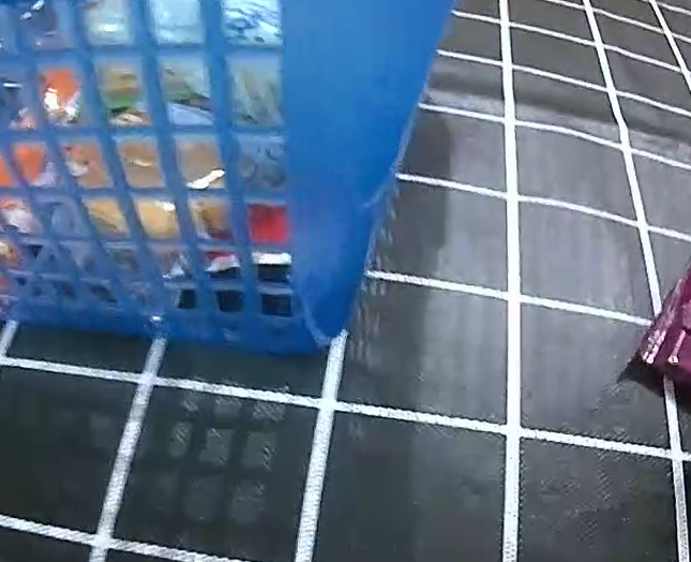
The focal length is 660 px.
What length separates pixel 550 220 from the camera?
0.216 metres

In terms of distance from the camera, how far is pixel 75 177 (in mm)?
125

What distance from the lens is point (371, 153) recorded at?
120mm

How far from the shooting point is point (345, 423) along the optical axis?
0.163 m

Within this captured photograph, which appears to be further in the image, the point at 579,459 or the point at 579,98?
the point at 579,98

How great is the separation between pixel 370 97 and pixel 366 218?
0.119 ft

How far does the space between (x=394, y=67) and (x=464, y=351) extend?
0.096m

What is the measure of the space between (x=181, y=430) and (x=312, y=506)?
3.9 cm

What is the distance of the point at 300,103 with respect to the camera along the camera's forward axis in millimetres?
103

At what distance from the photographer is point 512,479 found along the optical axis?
155 mm

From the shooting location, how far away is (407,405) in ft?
0.547

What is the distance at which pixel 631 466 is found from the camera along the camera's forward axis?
15.8cm

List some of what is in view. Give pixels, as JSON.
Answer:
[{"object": "blue basket", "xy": [133, 67]}]

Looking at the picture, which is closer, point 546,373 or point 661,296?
point 546,373

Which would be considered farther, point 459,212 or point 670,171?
point 670,171

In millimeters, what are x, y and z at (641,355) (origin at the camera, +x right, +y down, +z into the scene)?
(88, 19, 181)

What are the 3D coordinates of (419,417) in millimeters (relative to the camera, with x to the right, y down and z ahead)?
(19, 35, 165)

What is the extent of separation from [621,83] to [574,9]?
0.077 metres
